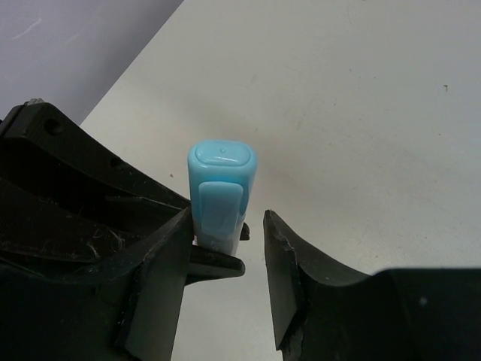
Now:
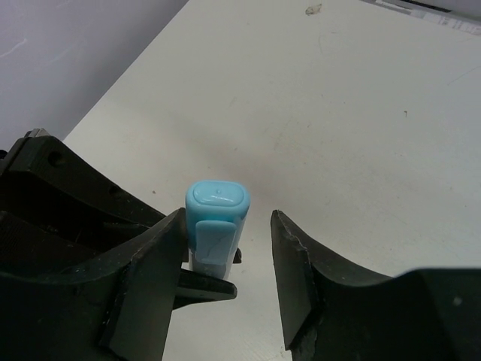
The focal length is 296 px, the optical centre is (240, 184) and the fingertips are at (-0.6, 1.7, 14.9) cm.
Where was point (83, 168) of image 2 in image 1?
[82, 137]
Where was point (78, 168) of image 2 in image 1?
[77, 138]
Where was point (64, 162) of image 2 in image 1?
[62, 130]
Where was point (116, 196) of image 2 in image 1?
[118, 168]
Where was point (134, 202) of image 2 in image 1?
[136, 175]
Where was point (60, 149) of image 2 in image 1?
[57, 117]
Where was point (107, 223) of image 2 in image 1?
[109, 197]
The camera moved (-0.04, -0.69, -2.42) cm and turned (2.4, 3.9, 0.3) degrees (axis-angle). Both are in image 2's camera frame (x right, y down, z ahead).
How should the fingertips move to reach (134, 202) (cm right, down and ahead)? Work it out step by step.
Same point in image 1: (136, 175)
Lens distortion: small
With the camera's turn undone = (136, 175) rotated by (-2.4, -3.9, -0.3) degrees = (113, 188)
Shift in x = 113 - 134 = -21 px
Pixels from centre = 113 - 240 = -127 px
Depth = (focal length · move right - pixels from centre · move ahead) / shift = (296 · (-0.04) - (-127) · (-2.42)) / (-21) = (-11.84 - 307.34) / (-21) = -319.18 / (-21) = 15.2 cm
Right of the camera = (x - centre x) · depth / focal length = (134 - 240) · 15.2 / 296 = -5.4 cm
Down from the camera = (y - centre y) · depth / focal length = (202 - 184) · 15.2 / 296 = 0.9 cm
Offset = (right, down, depth) - fingertips = (-5.4, 0.9, 15.2) - (-0.6, 1.7, 14.9) = (-4.8, -0.8, 0.3) cm
Would the fingertips close on that exact spot? maybe
